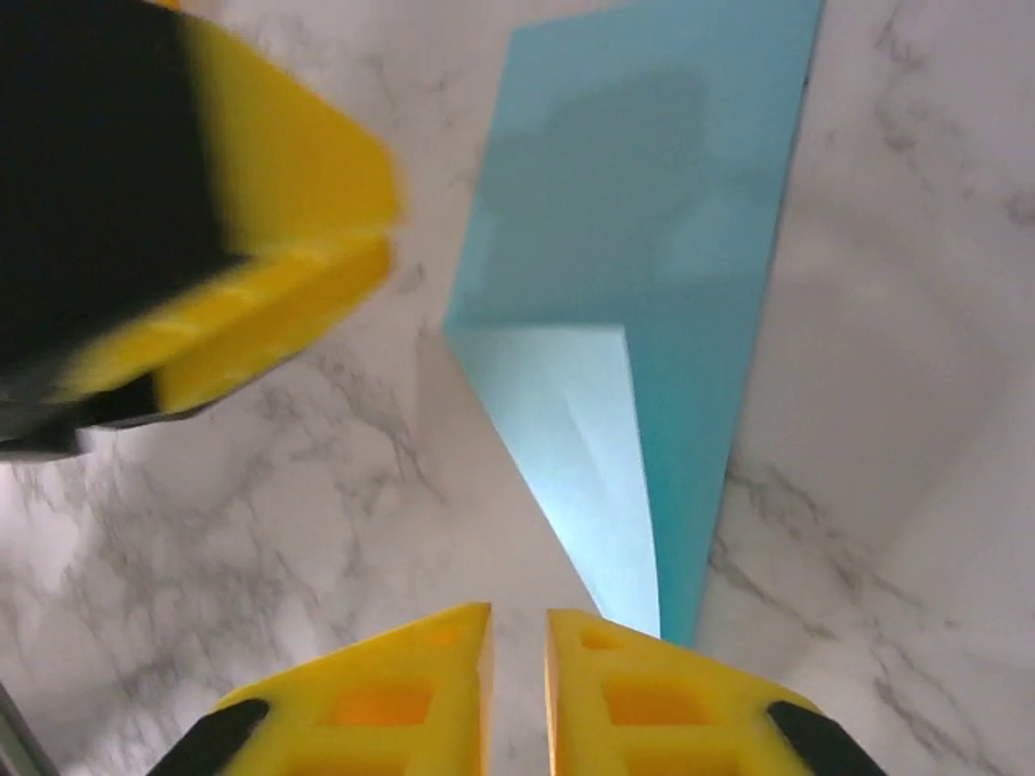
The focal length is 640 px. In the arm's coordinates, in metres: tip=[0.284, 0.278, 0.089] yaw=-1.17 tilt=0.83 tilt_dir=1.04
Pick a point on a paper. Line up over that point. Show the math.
Paper: at (663, 244)
Spot straight below the gripper: (692, 592)
Offset right in the picture ≈ -0.002 m
Offset up in the picture ≈ 0.090 m
Picture right, in the arm's axes = (cos(yaw), sin(yaw)) = (cos(-1.17), sin(-1.17)) = (0.390, -0.921)
Picture up, in the arm's axes = (-sin(yaw), cos(yaw)) = (0.921, 0.390)
Move = offset right × picture right + offset up × picture up = -0.002 × (0.390, -0.921) + 0.090 × (0.921, 0.390) = (0.082, 0.037) m
Target = tip + move = (0.284, 0.278) + (0.082, 0.037) = (0.366, 0.315) m
Length of the move = √(0.082² + 0.037²) = 0.090 m
Lined up before the move (within 0.02 m)? 0.090 ≥ 0.02, so no
